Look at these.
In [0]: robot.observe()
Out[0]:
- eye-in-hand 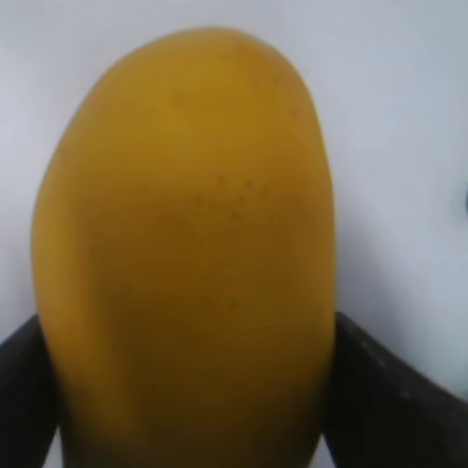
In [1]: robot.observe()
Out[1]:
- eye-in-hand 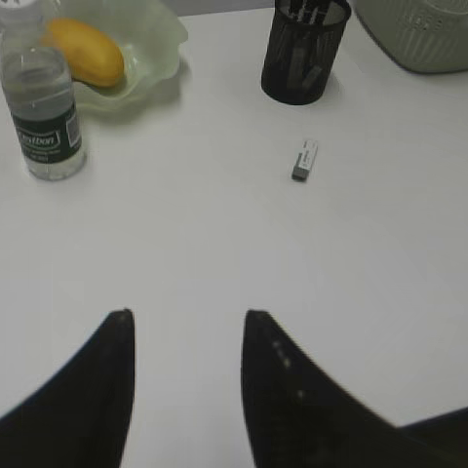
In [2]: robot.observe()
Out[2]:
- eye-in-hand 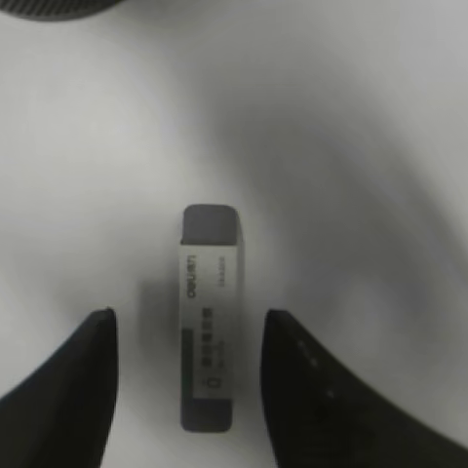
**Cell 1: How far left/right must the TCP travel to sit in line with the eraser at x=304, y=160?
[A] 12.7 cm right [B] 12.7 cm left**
A

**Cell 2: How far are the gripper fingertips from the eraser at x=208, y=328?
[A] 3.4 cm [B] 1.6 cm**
B

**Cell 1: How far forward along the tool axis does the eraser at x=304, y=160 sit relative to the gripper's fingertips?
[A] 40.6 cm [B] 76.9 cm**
A

